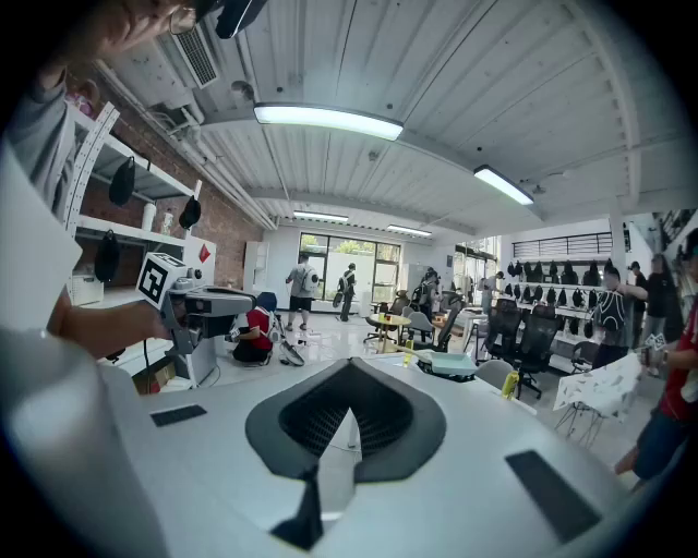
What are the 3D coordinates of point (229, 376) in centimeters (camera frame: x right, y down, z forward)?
(-146.7, 120.0, 156.2)

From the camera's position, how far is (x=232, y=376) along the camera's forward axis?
1.58 meters

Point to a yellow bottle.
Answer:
(509, 384)

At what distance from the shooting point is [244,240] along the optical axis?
349.9cm

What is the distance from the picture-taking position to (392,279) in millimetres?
5012

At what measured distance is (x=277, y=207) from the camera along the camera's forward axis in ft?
12.77

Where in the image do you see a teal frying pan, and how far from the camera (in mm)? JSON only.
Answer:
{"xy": [465, 363], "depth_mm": 653}

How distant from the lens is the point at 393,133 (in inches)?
44.43

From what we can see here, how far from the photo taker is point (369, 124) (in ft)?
3.51

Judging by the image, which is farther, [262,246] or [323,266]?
[323,266]

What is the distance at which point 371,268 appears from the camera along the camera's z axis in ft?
16.15

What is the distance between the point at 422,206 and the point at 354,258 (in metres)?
2.37

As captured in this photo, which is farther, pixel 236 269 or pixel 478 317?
pixel 236 269

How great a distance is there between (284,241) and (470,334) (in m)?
5.15

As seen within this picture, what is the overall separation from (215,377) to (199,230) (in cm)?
201.2

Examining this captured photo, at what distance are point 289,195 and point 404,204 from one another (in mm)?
2384

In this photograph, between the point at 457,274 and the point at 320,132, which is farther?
the point at 457,274

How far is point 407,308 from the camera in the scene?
2852 mm

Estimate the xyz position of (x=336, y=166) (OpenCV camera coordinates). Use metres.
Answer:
(-0.213, -1.674, 2.199)
